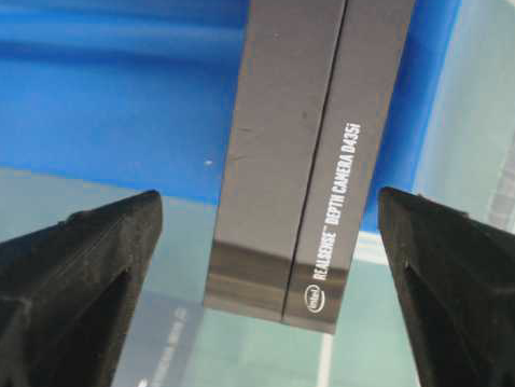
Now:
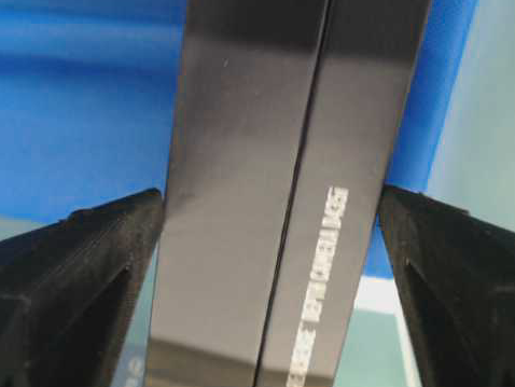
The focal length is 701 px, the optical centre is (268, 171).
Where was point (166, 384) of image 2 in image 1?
[224, 279]
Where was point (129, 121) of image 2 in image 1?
[189, 99]
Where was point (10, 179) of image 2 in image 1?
[93, 144]
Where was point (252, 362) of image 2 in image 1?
[288, 259]
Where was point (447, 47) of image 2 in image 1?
[435, 42]
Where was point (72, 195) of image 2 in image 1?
[141, 158]
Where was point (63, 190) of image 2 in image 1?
[134, 153]
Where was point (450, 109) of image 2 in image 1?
[439, 93]
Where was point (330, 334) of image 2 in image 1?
[345, 240]
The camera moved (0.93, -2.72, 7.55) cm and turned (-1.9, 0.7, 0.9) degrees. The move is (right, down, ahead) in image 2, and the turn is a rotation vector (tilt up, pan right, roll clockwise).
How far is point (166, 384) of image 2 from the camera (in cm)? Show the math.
Same point in image 1: (224, 279)
Lens distortion: small
Without the rotation = (224, 279) rotated by (1.9, -0.7, -0.9) degrees = (217, 256)
Shift in y = 256 - 384 = -128 px
Pixels from centre = 256 - 171 = 85 px
Depth = (focal length × move down - pixels from centre × move ahead) / shift = (701 × (-2.72) - 85 × 7.55) / (-128) = (-1906.72 - 641.75) / (-128) = -2548.47 / (-128) = 19.9 cm
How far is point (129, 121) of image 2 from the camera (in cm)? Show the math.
Same point in image 1: (189, 99)
Lens distortion: small
Without the rotation = (189, 99) rotated by (1.9, -0.7, -0.9) degrees = (179, 77)
Shift in x = 179 - 129 = 50 px
Pixels from centre = 179 - 268 = -89 px
Depth = (focal length × move right - pixels from centre × move ahead) / shift = (701 × 0.93 - (-89) × 7.55) / 50 = (651.93 - (-671.95)) / 50 = 1323.88 / 50 = 26.5 cm
